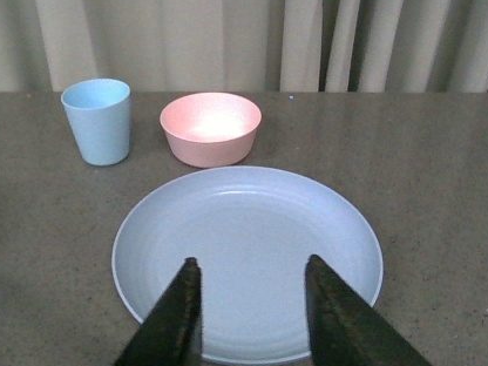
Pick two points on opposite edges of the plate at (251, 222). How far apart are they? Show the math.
Actual size ~ 21.5 cm
Opposite edges: (113, 266), (381, 266)
Apparent size = 381 - 113 = 268 px
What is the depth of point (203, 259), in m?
0.405
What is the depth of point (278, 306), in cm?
36.2
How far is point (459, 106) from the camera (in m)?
0.666
